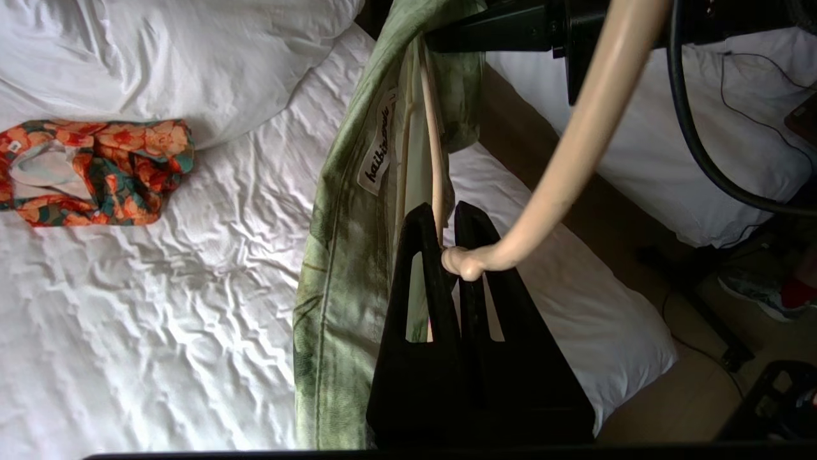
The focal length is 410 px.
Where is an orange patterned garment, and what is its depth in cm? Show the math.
Pixel: (126, 158)
Endpoints: (96, 122), (97, 223)
Size in pixels = √((97 − 96)² + (223 − 122)²) = 101 px
Physical size ≈ 22.0 cm
Distance = focal length × physical size ÷ size in pixels = 410 × 22.0 ÷ 101 = 89.3 cm
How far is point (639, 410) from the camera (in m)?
1.35
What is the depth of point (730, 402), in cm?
136.9
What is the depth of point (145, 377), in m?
0.77
